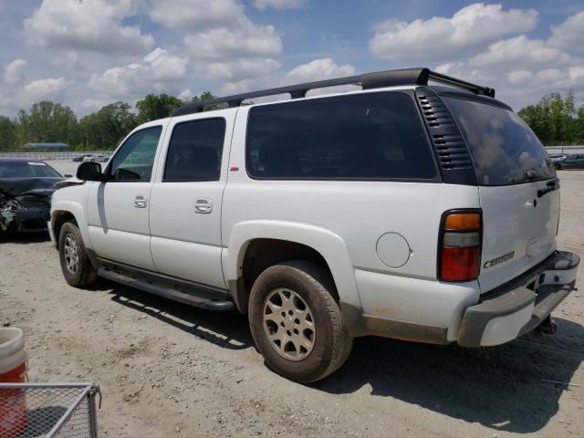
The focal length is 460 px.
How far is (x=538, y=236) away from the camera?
3180 millimetres

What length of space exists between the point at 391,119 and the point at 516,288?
1.32m

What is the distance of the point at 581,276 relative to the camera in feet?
18.5

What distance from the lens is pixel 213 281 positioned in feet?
12.6

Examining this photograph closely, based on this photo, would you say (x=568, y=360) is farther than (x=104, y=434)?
Yes

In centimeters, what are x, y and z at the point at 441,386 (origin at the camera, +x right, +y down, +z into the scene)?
(106, 119, 325)

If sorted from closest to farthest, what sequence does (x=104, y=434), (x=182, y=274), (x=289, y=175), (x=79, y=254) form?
(x=104, y=434) → (x=289, y=175) → (x=182, y=274) → (x=79, y=254)

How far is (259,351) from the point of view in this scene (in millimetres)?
3668

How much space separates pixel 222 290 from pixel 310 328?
978 mm

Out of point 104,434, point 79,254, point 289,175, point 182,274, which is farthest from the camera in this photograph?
point 79,254

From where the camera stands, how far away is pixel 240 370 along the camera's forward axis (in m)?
3.53

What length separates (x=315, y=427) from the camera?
9.19 feet

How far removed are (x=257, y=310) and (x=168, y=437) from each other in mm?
1050

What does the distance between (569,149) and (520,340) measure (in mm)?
53689

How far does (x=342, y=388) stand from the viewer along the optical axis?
128 inches

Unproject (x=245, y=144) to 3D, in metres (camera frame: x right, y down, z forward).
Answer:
(-0.38, -0.60, 3.65)

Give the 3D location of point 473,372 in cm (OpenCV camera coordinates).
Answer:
(136, 115, 342)

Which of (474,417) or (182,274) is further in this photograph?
(182,274)

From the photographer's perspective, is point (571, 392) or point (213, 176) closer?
point (571, 392)

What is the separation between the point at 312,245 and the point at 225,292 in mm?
1112

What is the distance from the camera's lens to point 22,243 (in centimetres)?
879

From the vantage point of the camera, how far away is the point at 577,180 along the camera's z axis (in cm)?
2295

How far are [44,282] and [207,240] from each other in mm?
3462
